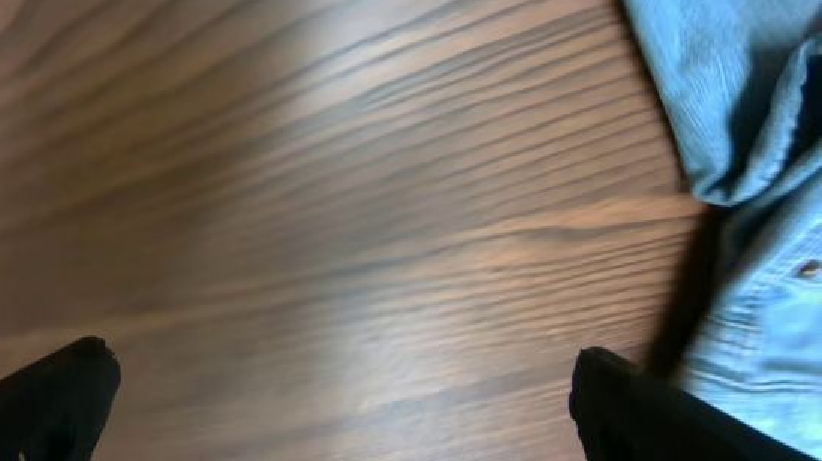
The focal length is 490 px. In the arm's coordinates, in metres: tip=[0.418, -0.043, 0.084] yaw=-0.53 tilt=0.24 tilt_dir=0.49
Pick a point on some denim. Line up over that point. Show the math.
Denim: pixel (747, 57)
Spot straight below the gripper: (311, 221)
Gap right in the image ≈ 0.171 m
Gap up in the image ≈ 0.062 m
Image right, in the arm's axes = (cos(yaw), sin(yaw)) = (cos(-0.53), sin(-0.53)) = (0.863, -0.506)
Image up, in the arm's axes = (-sin(yaw), cos(yaw)) = (0.506, 0.863)
Move = gap right × image right + gap up × image up = 0.171 × (0.863, -0.506) + 0.062 × (0.506, 0.863) = (0.179, -0.033) m
New position = tip + move = (0.418, -0.043) + (0.179, -0.033) = (0.597, -0.076) m
Length of the move = √(0.179² + (-0.033)²) = 0.182 m
Lined up before the move (within 0.02 m)? 0.182 ≥ 0.02, so no
